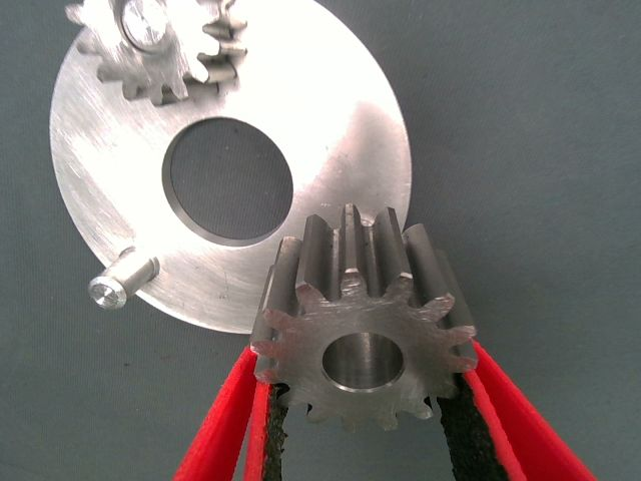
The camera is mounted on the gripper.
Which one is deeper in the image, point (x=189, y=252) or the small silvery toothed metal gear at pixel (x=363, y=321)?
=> Point (x=189, y=252)
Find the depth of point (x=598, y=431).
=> 0.187 m
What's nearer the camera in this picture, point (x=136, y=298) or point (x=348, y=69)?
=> Point (x=348, y=69)
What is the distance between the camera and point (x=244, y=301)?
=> 0.162 m
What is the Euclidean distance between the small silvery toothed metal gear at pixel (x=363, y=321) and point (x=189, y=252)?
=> 0.107 m
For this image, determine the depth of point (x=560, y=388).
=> 0.177 m
